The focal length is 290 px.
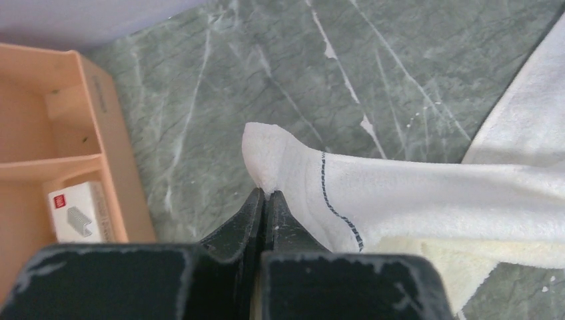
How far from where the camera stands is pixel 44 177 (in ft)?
0.657

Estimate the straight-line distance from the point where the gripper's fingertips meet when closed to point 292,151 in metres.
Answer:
0.034

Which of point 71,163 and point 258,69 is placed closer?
point 71,163

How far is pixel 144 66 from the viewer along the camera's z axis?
25.5 centimetres

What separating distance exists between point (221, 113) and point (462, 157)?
20.8 cm

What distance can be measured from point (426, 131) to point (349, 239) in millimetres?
123

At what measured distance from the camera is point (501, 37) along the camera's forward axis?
25.2 cm

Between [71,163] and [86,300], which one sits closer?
[86,300]

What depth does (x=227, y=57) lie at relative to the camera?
0.835 ft

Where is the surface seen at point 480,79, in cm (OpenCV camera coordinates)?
(17.3, -7.2, 24.8)

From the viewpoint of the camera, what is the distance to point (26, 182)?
7.82 inches

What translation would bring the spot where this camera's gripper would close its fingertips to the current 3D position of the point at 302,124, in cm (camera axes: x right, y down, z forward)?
(2.3, -4.9, 9.7)

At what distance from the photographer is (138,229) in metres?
0.216

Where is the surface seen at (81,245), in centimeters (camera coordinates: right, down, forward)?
(-2.5, 1.0, 3.5)

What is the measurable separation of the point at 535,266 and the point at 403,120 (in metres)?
0.153

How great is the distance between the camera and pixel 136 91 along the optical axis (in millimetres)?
253

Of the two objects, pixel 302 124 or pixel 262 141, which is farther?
pixel 302 124

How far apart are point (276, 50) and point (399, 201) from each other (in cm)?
16.3

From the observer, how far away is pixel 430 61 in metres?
0.251

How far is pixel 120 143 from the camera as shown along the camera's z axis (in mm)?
229

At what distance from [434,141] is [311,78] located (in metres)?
0.118

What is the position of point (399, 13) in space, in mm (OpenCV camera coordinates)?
(106, -134, 256)

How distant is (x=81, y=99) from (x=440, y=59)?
31.7 centimetres

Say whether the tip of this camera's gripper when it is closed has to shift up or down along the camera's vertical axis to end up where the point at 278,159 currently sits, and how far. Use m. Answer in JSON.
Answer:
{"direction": "up", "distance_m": 0.019}

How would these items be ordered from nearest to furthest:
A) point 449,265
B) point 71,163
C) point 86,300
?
point 86,300 → point 71,163 → point 449,265

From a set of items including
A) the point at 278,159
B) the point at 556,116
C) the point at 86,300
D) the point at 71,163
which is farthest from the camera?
the point at 556,116

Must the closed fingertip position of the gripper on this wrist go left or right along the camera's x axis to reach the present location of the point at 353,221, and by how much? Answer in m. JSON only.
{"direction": "right", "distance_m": 0.055}
